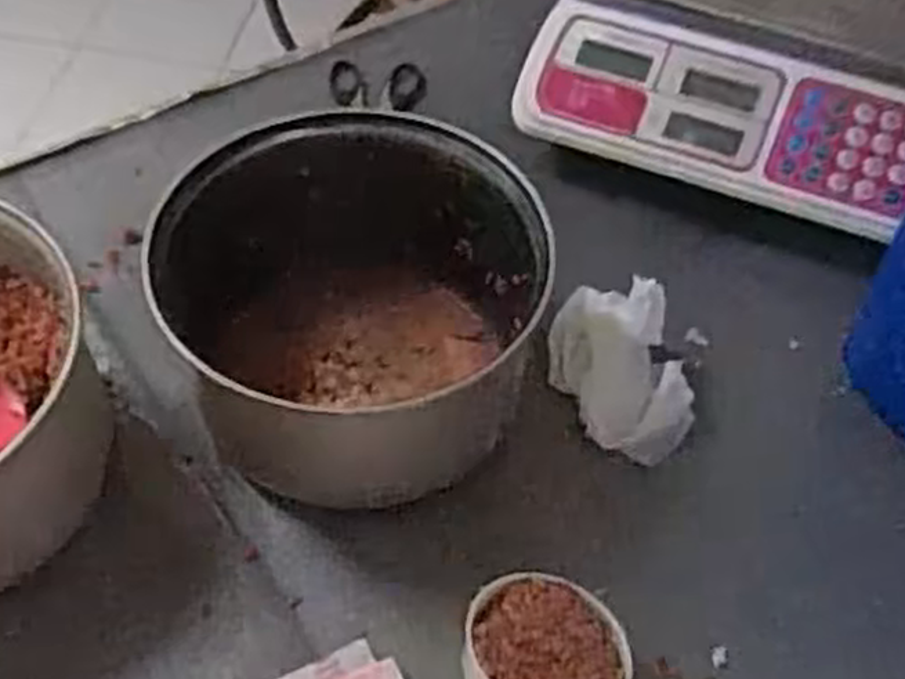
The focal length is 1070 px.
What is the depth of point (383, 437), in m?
0.602
